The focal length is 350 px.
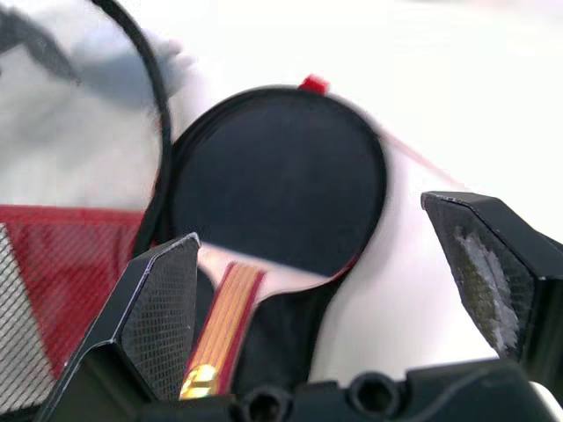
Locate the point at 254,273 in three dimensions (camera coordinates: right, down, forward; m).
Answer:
(-0.015, 0.042, 0.232)

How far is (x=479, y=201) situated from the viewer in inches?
2.98

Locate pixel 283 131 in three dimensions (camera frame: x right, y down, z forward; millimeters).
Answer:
(5, -65, 283)

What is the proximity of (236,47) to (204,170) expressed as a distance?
0.155 m

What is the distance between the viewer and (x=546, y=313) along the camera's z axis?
58 mm

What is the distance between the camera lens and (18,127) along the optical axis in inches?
11.46

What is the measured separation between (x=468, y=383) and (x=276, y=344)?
0.591 ft

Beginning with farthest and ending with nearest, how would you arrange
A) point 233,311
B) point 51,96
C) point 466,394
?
point 51,96, point 233,311, point 466,394

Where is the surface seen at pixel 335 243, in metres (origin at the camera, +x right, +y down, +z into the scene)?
(0.041, 0.023, 0.242)

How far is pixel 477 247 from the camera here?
0.074 m

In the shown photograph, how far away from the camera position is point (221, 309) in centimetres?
21.9

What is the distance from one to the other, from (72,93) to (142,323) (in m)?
0.314

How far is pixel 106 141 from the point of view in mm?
286

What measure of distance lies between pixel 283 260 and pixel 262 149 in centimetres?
9.3

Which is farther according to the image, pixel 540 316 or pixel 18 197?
pixel 18 197

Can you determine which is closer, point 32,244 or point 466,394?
point 466,394

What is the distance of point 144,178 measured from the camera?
269 millimetres

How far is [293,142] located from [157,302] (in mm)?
220

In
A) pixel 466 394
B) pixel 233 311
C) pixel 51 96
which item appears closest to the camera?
pixel 466 394

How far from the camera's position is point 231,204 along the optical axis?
0.835 feet

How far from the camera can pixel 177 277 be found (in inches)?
3.45

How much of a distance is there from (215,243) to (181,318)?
0.155 meters
